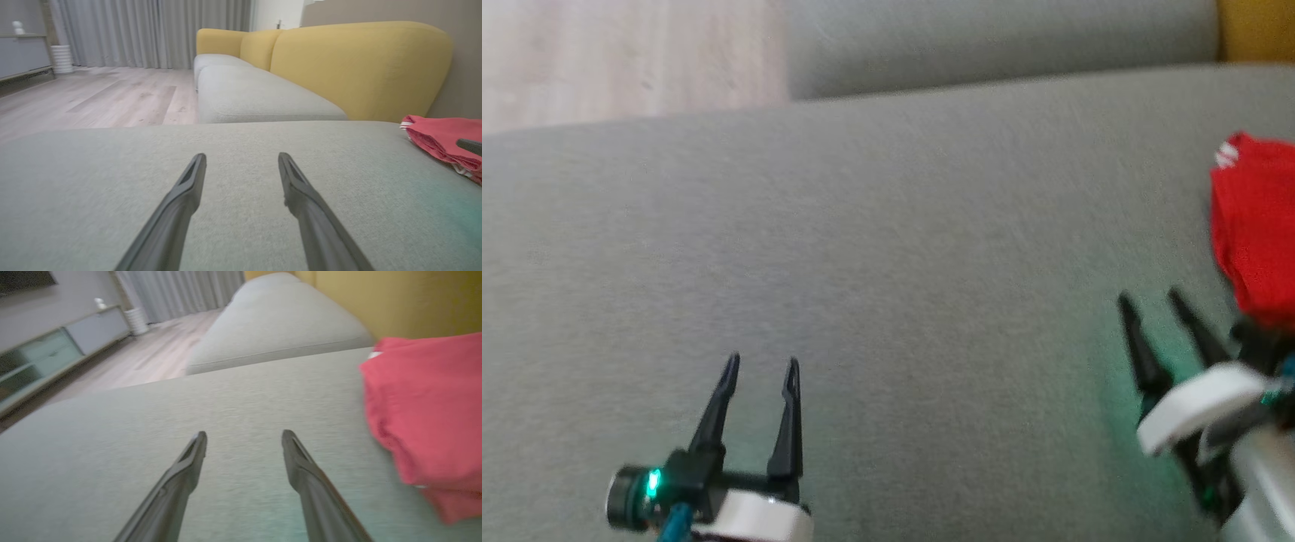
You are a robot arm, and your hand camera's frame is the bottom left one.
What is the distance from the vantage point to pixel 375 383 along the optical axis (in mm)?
168

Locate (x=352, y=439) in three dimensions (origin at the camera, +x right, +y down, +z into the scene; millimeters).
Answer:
(106, 17, 175)

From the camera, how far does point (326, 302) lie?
0.68m

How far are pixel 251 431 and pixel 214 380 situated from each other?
0.541 feet

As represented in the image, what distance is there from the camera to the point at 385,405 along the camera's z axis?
0.514 ft

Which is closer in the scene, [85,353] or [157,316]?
[85,353]

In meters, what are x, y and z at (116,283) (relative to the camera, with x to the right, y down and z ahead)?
(-1.817, -2.031, 2.615)

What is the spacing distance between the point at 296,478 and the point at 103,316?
9.903 ft

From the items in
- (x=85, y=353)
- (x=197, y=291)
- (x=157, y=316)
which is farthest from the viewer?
(x=157, y=316)

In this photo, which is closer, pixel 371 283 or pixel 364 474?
pixel 364 474

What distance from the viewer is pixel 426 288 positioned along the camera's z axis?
0.34 metres

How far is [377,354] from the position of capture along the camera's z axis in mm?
216

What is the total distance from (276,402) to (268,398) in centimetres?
1.6

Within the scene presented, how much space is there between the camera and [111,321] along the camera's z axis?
2.31 m

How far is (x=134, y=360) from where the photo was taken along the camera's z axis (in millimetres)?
1920

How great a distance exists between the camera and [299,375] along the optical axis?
285mm

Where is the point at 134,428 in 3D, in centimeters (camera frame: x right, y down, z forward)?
(-15.1, 1.1, 26.2)

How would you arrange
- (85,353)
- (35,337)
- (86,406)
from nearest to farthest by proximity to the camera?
1. (86,406)
2. (35,337)
3. (85,353)

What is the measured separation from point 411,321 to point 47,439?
29.69 inches

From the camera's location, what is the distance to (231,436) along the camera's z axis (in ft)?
0.69

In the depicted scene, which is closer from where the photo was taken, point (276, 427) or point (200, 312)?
point (276, 427)

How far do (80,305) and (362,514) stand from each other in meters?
3.36

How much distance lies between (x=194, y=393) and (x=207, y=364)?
0.26 meters
